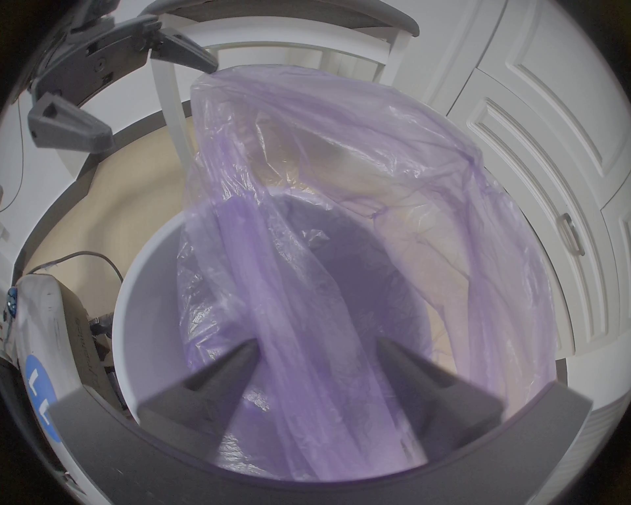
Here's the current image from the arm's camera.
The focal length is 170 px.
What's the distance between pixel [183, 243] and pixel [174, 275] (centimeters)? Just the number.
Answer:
3.2
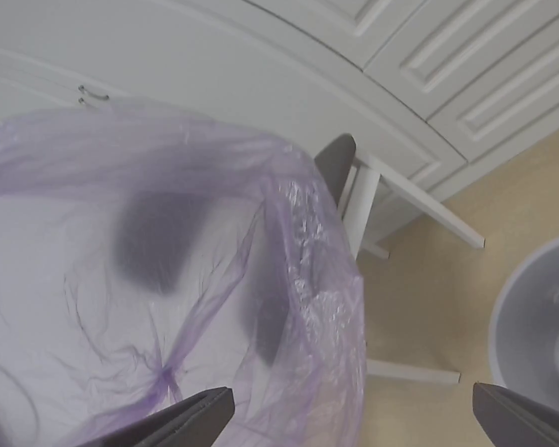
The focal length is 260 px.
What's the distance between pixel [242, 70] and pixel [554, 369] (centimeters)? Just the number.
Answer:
83.9
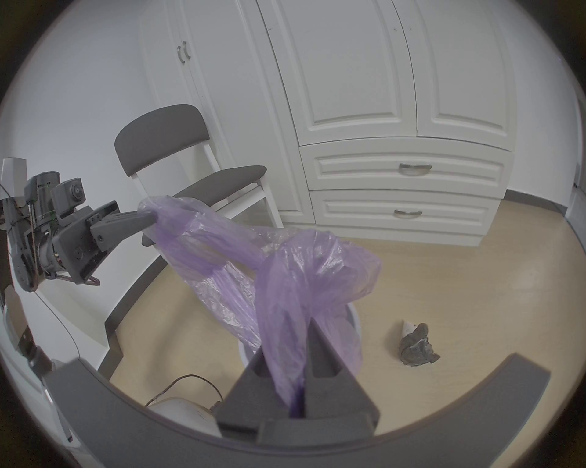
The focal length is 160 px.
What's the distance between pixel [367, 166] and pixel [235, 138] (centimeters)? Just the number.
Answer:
54.7
